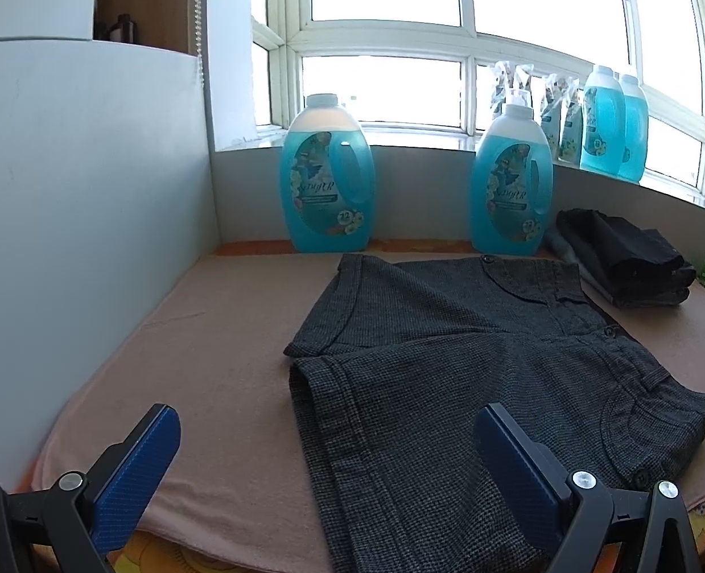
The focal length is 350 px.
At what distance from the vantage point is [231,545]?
16.5 centimetres

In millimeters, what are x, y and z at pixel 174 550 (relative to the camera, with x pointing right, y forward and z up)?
(-111, 154, -168)

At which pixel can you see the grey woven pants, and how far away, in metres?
(448, 370), 0.287 metres

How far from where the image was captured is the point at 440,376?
282mm

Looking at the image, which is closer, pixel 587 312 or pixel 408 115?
pixel 587 312

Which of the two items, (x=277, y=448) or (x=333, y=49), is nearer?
(x=277, y=448)

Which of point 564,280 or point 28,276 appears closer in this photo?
point 28,276

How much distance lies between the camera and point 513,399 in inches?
9.60

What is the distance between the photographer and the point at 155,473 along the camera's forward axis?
78 mm

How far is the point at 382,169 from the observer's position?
0.624m

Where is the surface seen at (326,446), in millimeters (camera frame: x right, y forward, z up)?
(-18, 233, -115)

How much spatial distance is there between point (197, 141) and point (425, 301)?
48.7cm

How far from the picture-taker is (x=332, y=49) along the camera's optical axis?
1124mm

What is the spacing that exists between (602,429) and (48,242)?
538mm

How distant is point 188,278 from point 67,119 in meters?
0.330

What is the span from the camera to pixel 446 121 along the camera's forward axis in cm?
128.0

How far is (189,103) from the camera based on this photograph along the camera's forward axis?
505 millimetres
